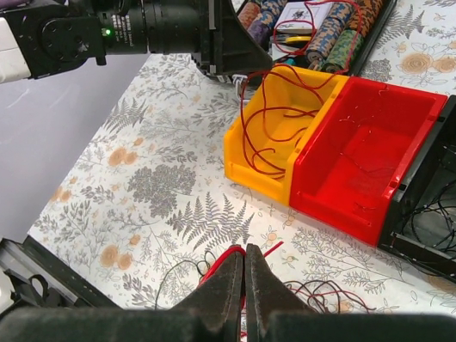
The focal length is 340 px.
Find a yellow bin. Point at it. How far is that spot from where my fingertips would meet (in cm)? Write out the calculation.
Where the fingertips would meet: pixel (244, 253), depth ~ 14.9 cm
Yellow bin: pixel (285, 125), depth ~ 54.1 cm
Forward = object depth - fingertip depth = 54.1 - 14.9 = 39.2 cm
Right of the fingertips ~ 6.1 cm
Down from the fingertips ~ -15.5 cm
Total distance = sqrt(forward**2 + right**2 + down**2) = sqrt(39.2**2 + 6.1**2 + (-15.5)**2) = 42.6 cm
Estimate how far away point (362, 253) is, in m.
0.41
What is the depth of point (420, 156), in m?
0.35
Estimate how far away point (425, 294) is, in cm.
36.4
